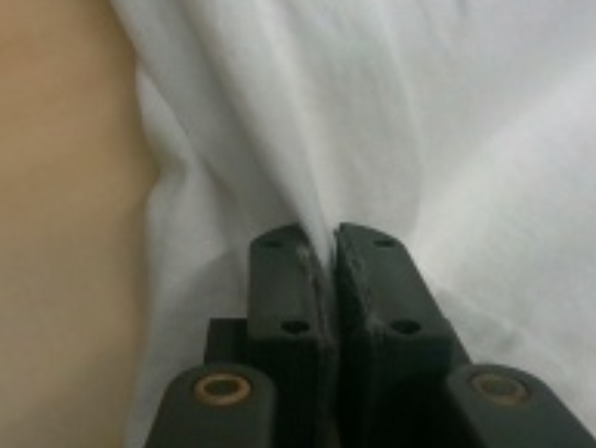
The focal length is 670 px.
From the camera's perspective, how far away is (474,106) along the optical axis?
0.126 metres

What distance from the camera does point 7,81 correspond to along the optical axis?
0.423 feet

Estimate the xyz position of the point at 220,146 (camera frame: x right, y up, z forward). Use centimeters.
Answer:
(-1.3, 1.2, 11.0)

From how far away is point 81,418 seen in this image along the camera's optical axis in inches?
4.07

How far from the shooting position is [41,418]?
10.2cm

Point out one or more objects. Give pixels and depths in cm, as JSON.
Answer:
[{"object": "white cloth", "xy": [409, 94], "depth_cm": 12.2}]

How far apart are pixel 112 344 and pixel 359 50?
0.066m

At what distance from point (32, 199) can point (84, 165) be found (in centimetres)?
1.1

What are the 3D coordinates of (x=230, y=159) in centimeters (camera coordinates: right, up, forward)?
(-1.1, 1.0, 10.9)

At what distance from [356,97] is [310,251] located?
0.114 ft

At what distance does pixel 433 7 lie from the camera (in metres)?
0.135

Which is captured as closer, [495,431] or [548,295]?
[495,431]

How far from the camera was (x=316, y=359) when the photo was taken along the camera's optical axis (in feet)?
0.251

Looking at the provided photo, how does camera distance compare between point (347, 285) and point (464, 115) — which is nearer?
point (347, 285)

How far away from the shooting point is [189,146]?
108 mm

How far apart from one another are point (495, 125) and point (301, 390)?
7.2cm

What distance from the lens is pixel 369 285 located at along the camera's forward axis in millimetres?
86

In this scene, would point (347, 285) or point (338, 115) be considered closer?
point (347, 285)
